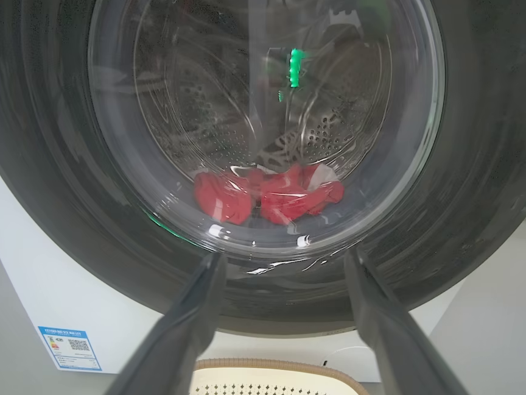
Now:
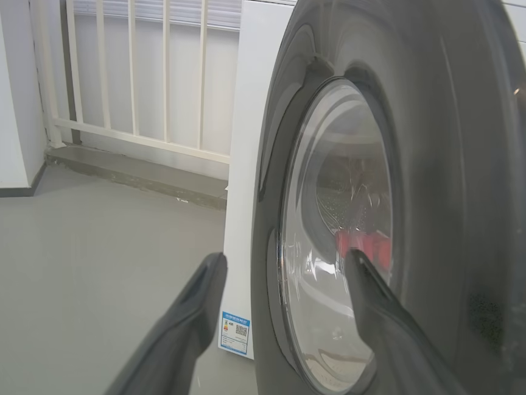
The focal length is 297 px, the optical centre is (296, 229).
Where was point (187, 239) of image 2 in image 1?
hidden
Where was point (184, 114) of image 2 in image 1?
out of view
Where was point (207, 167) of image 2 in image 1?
hidden
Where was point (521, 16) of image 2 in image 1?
out of view
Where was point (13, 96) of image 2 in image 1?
out of view
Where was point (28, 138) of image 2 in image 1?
out of view
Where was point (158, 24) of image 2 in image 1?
out of view
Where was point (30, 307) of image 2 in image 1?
out of view
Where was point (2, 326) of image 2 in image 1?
out of view
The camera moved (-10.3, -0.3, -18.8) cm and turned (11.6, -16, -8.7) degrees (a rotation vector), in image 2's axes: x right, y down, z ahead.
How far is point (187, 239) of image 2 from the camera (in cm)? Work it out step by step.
Match in image 1: hidden, so can't triangulate
Depth ≈ 117.4 cm
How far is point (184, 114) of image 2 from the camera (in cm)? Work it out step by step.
Match in image 1: out of view, so can't triangulate
Depth ≈ 142.2 cm
